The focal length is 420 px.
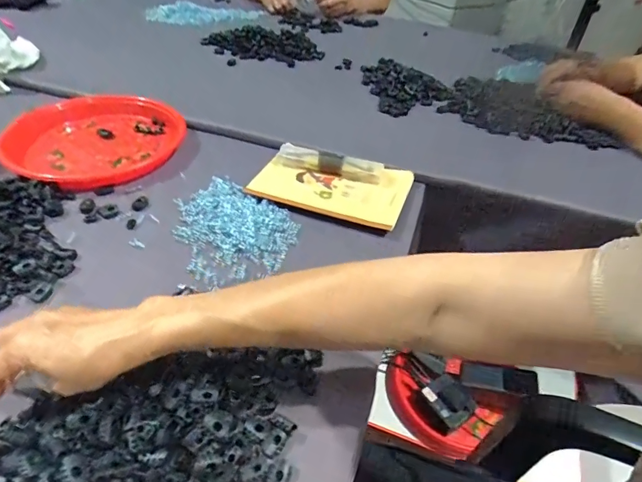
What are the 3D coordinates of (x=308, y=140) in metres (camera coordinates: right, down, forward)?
(-0.035, -0.295, 1.222)

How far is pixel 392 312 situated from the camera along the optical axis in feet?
0.940

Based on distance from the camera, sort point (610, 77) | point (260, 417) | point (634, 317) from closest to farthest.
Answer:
point (634, 317), point (260, 417), point (610, 77)

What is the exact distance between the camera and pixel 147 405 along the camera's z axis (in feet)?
1.082

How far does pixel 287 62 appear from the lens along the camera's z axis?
93.6cm

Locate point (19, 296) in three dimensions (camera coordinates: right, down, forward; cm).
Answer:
(-30.9, 5.6, 42.7)

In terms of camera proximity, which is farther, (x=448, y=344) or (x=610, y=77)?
(x=610, y=77)

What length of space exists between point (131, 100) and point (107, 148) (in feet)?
0.309

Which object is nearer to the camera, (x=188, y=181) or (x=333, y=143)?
(x=188, y=181)

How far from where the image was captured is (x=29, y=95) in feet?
2.615

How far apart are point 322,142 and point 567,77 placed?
618mm

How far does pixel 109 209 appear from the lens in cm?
53.7

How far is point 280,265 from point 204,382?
6.86 inches

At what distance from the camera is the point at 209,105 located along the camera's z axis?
1.220 meters

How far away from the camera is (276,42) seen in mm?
990

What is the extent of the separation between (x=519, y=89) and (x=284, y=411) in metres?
0.809

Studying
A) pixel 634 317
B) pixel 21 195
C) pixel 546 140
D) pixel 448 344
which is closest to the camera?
pixel 634 317

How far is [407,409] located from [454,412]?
3.17 inches

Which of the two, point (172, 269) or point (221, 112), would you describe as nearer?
point (172, 269)

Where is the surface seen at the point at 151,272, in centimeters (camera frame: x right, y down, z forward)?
(-18.8, 3.5, 46.3)

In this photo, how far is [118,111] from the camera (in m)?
0.710

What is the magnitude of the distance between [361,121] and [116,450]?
0.905 metres

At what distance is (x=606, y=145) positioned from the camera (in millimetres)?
736
